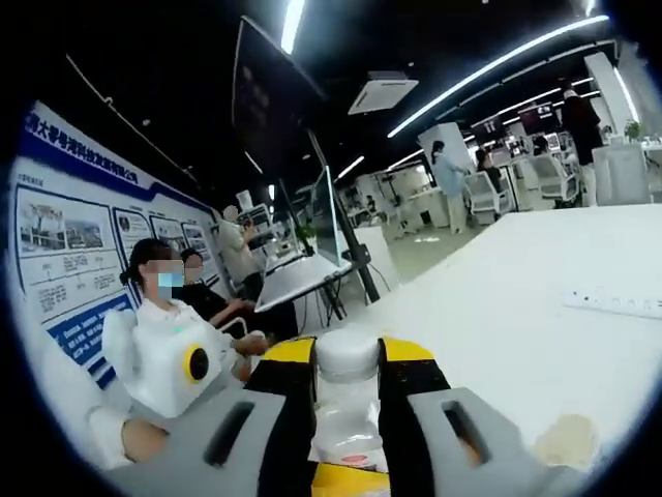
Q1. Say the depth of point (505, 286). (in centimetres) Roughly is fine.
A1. about 39 centimetres

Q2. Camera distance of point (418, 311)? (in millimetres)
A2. about 476 millimetres

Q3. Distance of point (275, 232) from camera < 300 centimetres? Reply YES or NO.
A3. NO

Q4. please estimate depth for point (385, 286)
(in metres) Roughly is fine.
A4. about 2.15 metres

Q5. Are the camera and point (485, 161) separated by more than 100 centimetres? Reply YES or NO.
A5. YES

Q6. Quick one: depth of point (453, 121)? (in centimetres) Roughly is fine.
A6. about 447 centimetres

